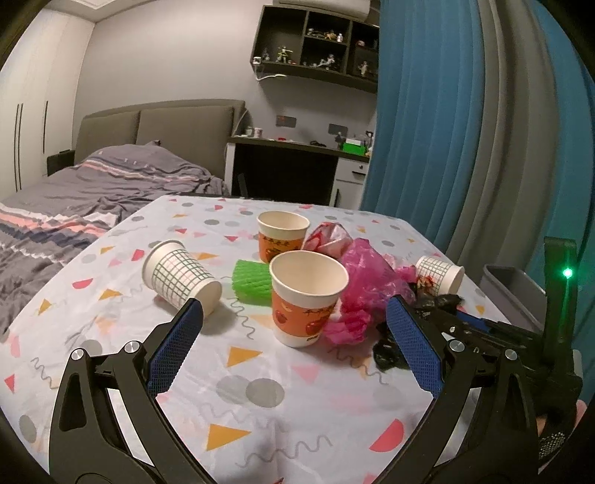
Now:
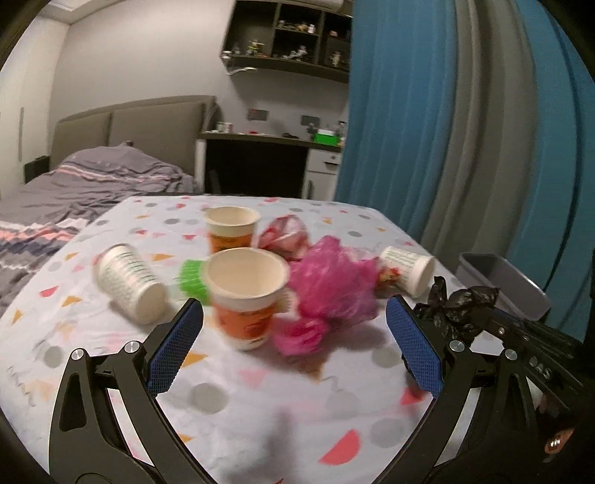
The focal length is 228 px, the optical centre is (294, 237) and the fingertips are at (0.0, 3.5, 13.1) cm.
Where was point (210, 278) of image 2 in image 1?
[276, 278]
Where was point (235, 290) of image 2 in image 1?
[303, 290]
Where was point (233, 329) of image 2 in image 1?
[292, 326]
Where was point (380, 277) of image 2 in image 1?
[416, 284]
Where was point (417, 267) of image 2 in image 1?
[448, 276]
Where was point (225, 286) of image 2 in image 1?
[293, 286]
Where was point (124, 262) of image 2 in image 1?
[178, 259]
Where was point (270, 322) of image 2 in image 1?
[326, 321]
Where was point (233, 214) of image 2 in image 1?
[285, 219]
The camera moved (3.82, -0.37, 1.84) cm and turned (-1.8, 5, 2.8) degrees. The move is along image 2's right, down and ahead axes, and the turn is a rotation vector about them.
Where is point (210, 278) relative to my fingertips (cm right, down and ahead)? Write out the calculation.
Match in image 1: (276, 278)
Lens distortion: too large to triangulate
Depth by eye ≈ 18.1 cm
Right of the camera ≈ -7.1 cm
Down from the camera ≈ 3.5 cm
Offset = (right, down, depth) − fingertips = (-7.1, 3.5, 18.1) − (0.0, 3.5, 13.1) = (-7.1, 0.0, 5.0) cm
Would the fingertips close on that exact spot? no
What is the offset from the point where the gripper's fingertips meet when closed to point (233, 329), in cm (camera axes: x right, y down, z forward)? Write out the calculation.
Match in image 1: (292, 326)
Lens distortion: too large to triangulate
Depth by eye ≈ 17.7 cm
Right of the camera ≈ -5.2 cm
Down from the camera ≈ 7.8 cm
Offset = (right, down, depth) − fingertips = (-5.2, 7.8, 17.7) − (0.0, 3.5, 13.1) = (-5.2, 4.3, 4.6) cm
Would the fingertips close on that exact spot? no
